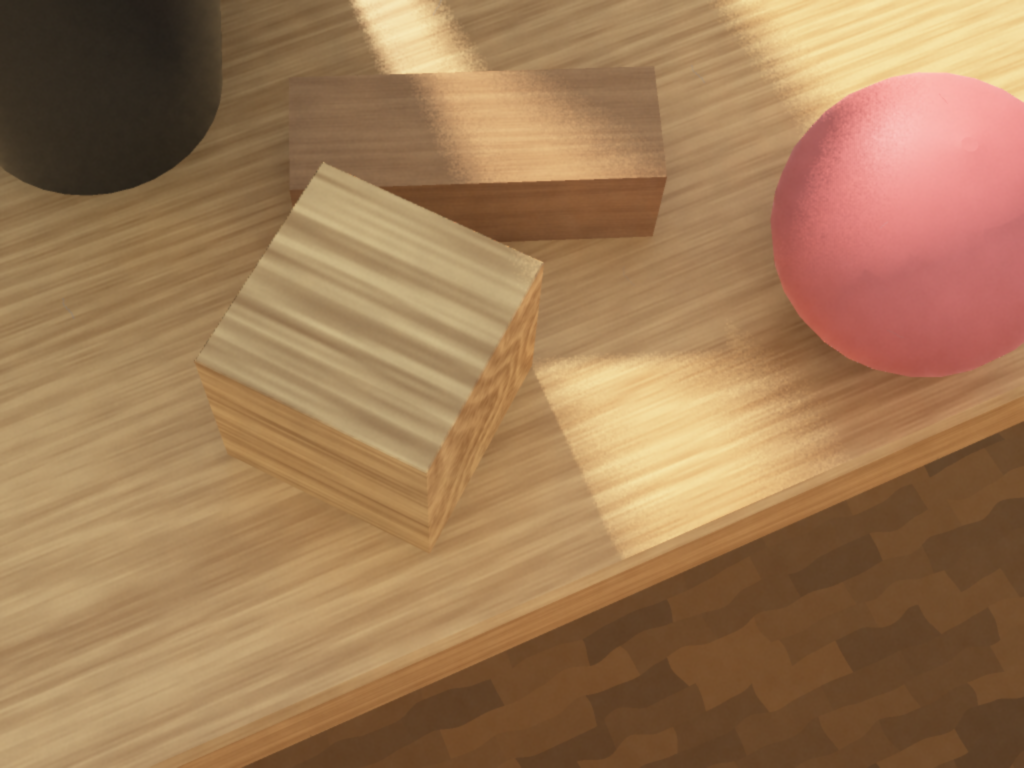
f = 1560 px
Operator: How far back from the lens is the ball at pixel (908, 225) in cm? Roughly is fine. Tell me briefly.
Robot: The depth is 31 centimetres.
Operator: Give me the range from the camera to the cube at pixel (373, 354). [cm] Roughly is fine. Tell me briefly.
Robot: Estimated at 31 centimetres.
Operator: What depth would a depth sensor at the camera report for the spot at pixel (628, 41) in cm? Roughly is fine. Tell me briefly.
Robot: Looks like 40 centimetres.
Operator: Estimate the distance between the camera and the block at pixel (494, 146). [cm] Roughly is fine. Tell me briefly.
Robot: Maybe 36 centimetres.
